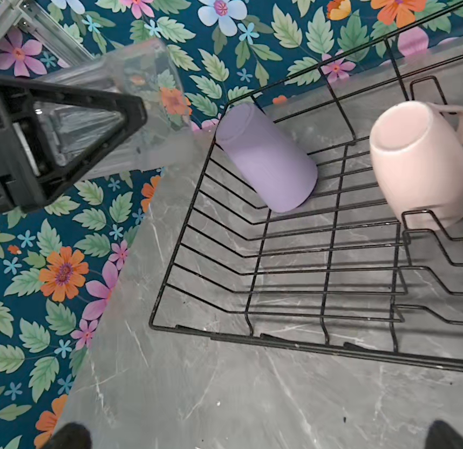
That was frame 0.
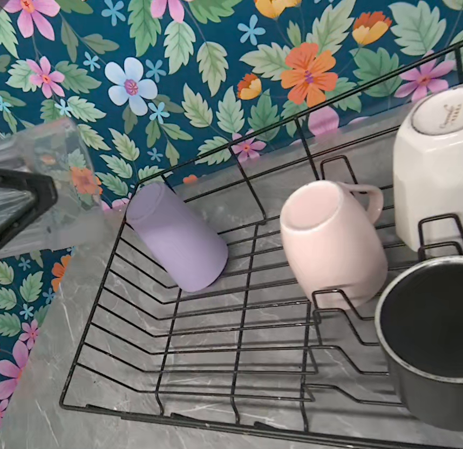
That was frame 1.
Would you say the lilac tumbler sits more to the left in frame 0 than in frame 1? no
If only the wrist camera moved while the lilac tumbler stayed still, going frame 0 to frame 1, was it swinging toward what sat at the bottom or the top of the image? the top
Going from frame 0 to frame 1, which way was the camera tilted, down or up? up
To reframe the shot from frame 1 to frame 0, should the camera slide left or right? left
